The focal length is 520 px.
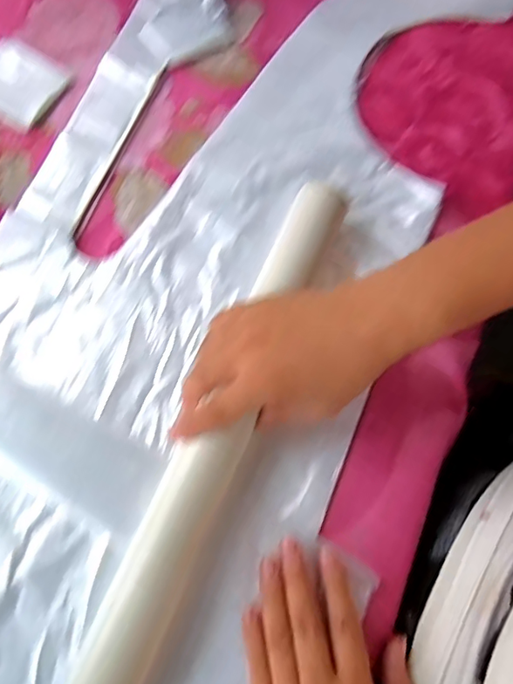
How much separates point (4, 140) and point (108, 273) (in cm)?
16.0

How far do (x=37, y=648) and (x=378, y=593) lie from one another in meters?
0.211

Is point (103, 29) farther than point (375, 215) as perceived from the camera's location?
Yes

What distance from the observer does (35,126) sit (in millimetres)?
423

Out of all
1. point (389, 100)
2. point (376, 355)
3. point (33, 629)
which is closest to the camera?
point (376, 355)

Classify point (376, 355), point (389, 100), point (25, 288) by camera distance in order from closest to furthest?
point (376, 355), point (25, 288), point (389, 100)

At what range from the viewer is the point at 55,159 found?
41.2 cm

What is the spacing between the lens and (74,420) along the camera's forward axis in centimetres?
35.5

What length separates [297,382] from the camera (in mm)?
296

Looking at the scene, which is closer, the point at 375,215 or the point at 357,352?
the point at 357,352

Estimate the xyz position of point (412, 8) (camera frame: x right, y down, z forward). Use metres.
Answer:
(0.139, -0.297, 0.447)

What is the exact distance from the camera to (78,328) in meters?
0.378

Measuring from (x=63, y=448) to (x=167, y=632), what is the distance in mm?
131

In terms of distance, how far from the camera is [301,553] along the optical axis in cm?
33.1

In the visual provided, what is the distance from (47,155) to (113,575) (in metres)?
0.323

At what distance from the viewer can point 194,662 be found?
1.065ft

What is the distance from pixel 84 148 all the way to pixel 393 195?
25.2cm

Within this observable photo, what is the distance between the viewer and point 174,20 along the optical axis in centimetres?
44.3

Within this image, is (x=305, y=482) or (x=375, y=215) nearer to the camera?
(x=305, y=482)

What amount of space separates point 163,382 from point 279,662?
18.1 centimetres

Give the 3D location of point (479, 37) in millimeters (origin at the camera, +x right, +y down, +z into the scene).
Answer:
(194, -266, 443)

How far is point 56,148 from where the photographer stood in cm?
41.6

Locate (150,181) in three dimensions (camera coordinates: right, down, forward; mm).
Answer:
(-86, -131, 410)
